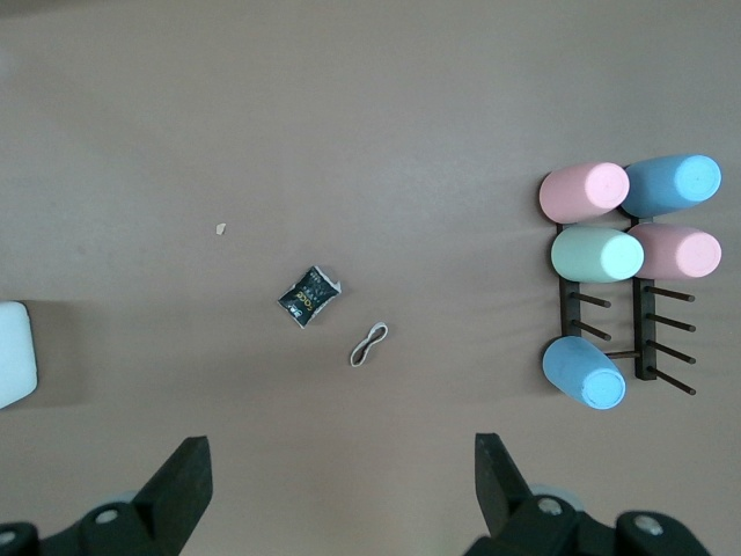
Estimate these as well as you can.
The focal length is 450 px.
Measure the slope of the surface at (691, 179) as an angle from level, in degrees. 14
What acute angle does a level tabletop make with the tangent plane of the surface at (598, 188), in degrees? 8
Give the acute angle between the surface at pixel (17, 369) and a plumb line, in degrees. 2
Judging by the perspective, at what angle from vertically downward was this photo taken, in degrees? 7
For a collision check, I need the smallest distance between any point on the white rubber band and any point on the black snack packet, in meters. 0.075
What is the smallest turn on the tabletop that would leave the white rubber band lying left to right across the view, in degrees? 49
